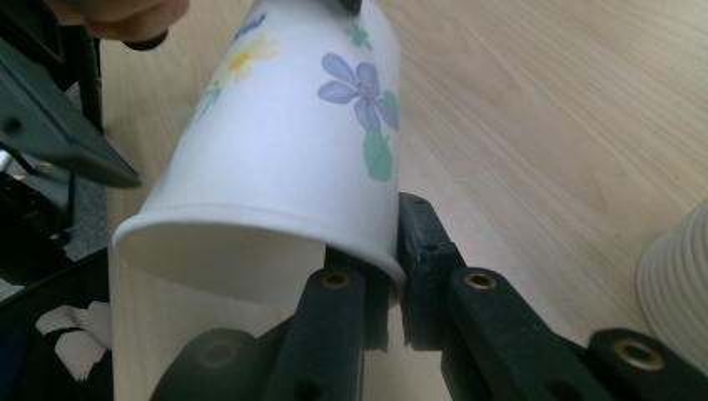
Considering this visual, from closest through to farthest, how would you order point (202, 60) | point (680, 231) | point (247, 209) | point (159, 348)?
point (247, 209)
point (680, 231)
point (159, 348)
point (202, 60)

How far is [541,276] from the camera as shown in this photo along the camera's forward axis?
6.18 inches

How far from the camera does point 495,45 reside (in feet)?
0.79

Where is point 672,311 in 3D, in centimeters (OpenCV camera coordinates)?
(11.2, 3.9, 12.6)

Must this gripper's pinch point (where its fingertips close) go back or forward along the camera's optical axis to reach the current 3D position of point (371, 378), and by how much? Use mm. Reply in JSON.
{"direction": "forward", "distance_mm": 34}

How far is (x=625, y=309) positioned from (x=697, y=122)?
0.370ft

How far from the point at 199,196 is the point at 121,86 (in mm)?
289

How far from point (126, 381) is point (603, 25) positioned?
0.34 meters

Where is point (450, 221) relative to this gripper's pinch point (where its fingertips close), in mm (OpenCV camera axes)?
(39, 4, 66)

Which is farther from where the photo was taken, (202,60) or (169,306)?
(202,60)

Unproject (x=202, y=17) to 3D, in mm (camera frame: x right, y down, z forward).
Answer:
(-136, -165, 327)

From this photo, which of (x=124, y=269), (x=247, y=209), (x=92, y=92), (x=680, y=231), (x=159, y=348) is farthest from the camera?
(x=92, y=92)

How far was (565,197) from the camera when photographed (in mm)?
174

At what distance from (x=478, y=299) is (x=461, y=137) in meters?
0.15

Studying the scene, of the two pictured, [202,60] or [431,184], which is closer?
[431,184]

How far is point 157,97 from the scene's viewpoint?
275 millimetres

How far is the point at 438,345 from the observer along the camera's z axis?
0.08 m

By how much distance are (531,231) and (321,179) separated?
0.13 metres

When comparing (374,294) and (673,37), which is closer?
(374,294)

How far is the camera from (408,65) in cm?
24.4

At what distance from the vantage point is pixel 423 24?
0.27m

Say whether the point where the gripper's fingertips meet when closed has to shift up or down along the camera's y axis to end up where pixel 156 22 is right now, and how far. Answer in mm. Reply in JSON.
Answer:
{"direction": "up", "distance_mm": 83}

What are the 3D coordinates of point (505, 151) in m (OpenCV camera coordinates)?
(0.081, -0.026, 0.194)

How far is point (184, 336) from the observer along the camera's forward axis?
171mm

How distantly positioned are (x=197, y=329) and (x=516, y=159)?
0.594 feet

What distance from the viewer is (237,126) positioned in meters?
0.07

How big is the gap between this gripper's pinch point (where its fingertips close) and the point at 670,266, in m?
0.11
